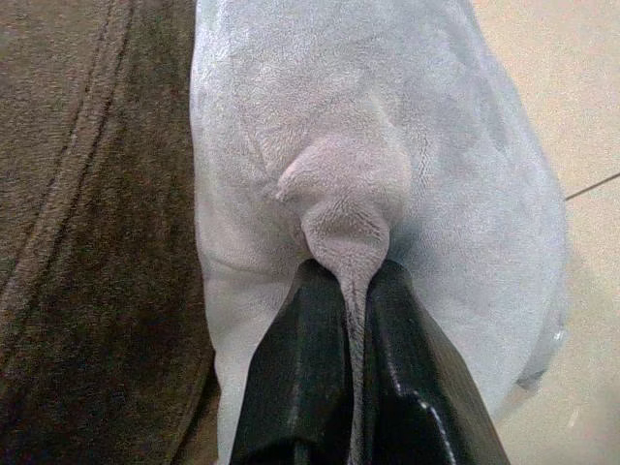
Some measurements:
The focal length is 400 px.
Prompt: What's the camera depth reading for the point at (495,358)? Roughly is fine.
Response: 12 centimetres.

Prompt: What's the camera depth reading for the grey pillow @ (387,185)? Roughly is fine.
Response: 9 centimetres.

Prompt: What's the camera depth reading for the point at (534,299)? Roughly is fine.
Response: 13 centimetres.

Prompt: What's the camera depth reading for the point at (62,182)? Roughly is fine.
Response: 14 centimetres.

Prompt: What's the camera depth reading for the point at (428,351)? Roughly is fine.
Response: 6 centimetres.

Prompt: What's the camera depth reading for the point at (354,312)? Roughly is fine.
Response: 7 centimetres.

Prompt: From where this photo was taken, how far away is the point at (51,290)? Roughly is fine.
Response: 13 centimetres.

Prompt: What's the range from the camera to the point at (358,134)? Roughly is fine.
Response: 9 centimetres.

